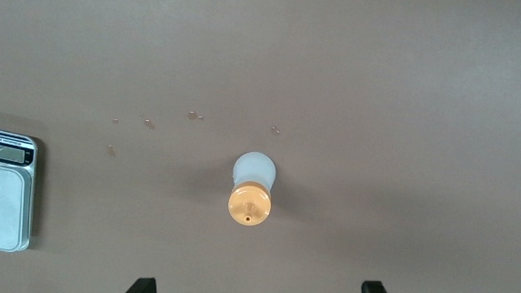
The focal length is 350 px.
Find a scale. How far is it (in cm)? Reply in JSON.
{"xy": [14, 149], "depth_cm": 55.8}
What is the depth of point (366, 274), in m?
0.640
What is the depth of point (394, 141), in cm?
58.6
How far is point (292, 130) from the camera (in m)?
0.579
